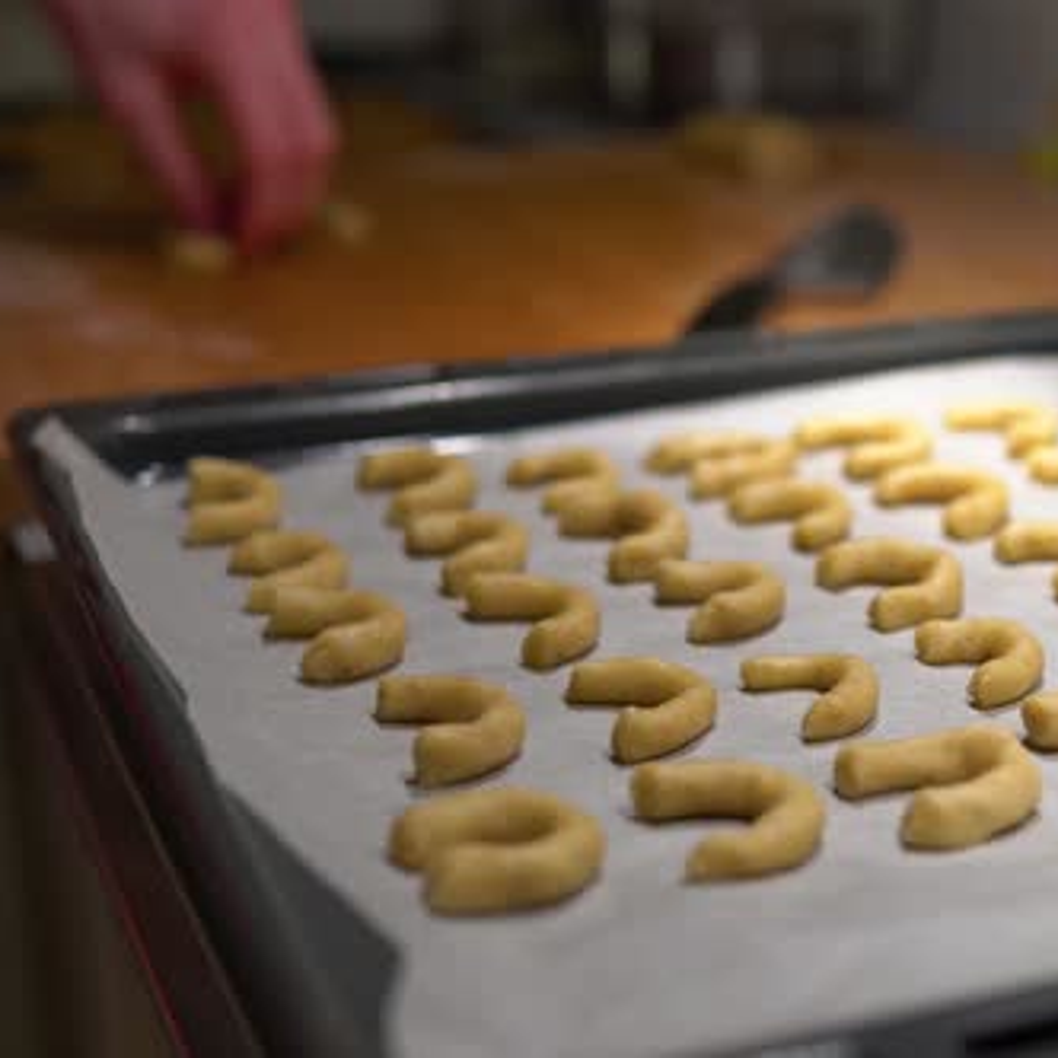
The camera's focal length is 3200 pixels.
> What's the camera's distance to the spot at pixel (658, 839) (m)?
About 0.760 metres.
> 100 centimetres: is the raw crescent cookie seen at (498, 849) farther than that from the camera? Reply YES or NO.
NO.
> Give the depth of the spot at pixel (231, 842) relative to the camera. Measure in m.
Around 0.734 metres.
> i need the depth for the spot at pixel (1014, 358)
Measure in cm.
It's roughly 106.2 centimetres from the lens.
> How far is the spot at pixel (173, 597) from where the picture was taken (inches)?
That's 34.6 inches.
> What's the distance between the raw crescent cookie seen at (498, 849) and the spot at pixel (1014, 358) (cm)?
Around 38.1 centimetres, point to point.
